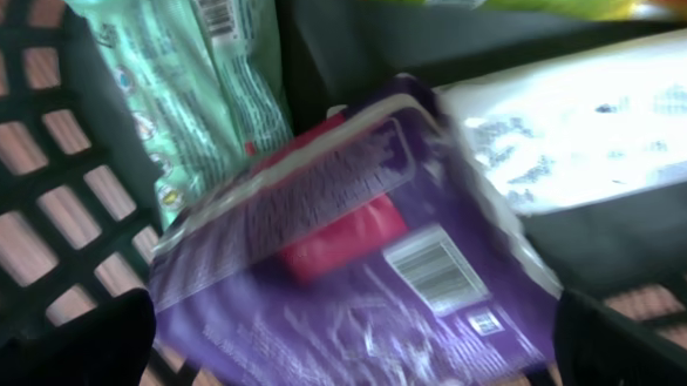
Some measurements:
Operator: Gripper fixed: must the barcode seen at (424, 258) move left to align with it? True or false?
Robot: True
Operator: Which item is closer to the fingertips of the robot's gripper, the pale mint-green packet seen at (179, 17) or the crinkled purple foil snack packet seen at (341, 276)?
Robot: The crinkled purple foil snack packet
Operator: To get to the pale mint-green packet seen at (179, 17), does the barcode seen at (424, 258) need to travel up or down in the frame?
Robot: Up
Operator: If the gripper moves 2.8 cm forward, will its fingertips undershoot the barcode seen at (424, 258)? True or false?
Robot: False
